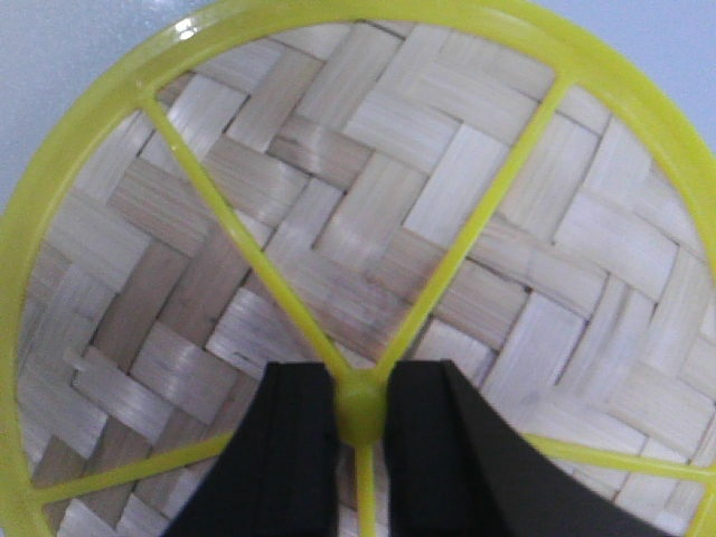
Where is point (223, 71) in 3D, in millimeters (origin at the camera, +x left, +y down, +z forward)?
(35, -49, 147)

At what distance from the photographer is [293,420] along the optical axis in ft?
0.306

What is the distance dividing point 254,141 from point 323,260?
3.6 cm

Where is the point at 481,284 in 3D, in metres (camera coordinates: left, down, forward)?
(-0.031, 0.007, 0.133)

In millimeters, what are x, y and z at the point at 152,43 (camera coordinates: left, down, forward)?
(55, -58, 151)

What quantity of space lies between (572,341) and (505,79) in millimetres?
68

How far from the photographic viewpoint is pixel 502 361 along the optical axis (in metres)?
0.132

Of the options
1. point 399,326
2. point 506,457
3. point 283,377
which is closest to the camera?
point 506,457

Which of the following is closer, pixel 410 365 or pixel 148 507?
pixel 410 365

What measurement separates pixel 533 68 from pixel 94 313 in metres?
0.130

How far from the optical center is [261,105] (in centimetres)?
14.3

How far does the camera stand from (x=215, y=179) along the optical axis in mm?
140

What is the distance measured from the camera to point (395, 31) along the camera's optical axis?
146mm

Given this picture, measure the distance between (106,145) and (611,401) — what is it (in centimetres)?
14.6

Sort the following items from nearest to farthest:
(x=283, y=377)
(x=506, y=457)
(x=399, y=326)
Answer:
1. (x=506, y=457)
2. (x=283, y=377)
3. (x=399, y=326)

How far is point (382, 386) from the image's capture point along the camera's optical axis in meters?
0.122

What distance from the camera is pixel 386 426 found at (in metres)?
0.111

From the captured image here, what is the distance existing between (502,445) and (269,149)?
9.1 cm

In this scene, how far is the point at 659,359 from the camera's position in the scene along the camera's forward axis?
14.1 cm

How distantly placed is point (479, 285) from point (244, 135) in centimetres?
7.0

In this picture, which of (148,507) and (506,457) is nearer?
(506,457)

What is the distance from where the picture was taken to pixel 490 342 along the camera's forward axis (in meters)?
0.132
